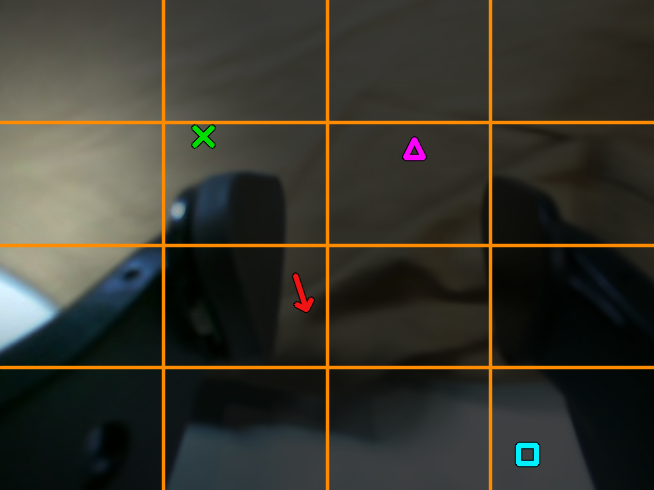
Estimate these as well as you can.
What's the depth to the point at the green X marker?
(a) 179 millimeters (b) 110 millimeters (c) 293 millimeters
c
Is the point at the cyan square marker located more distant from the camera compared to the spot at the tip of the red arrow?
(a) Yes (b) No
b
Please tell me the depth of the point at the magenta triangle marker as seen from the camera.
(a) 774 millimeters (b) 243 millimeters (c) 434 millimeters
b
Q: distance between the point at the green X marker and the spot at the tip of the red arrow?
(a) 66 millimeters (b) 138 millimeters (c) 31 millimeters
b
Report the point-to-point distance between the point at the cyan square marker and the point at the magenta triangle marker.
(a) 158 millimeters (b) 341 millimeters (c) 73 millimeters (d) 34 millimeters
a
